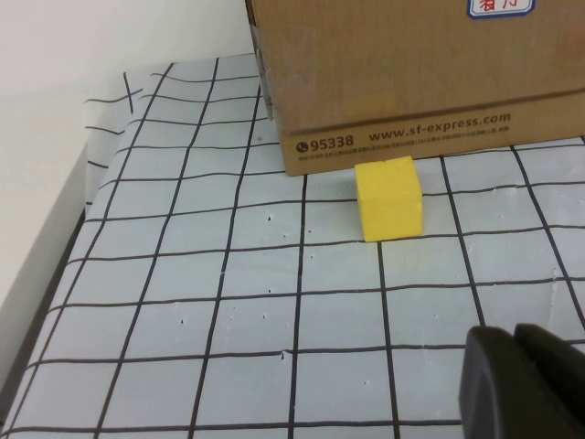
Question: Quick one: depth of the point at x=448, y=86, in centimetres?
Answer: 37.1

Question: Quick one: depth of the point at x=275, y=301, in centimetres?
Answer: 33.5

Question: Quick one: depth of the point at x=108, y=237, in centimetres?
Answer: 40.4

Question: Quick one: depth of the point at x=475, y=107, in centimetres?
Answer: 38.5

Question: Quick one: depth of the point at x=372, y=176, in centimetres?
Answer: 35.2

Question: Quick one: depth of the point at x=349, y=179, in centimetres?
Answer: 41.4

